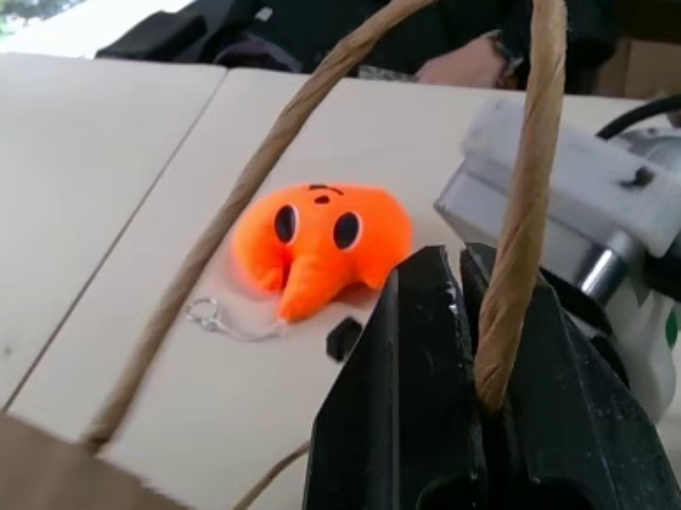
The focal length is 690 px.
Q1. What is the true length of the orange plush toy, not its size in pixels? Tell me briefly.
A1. I'd say 9.6cm.

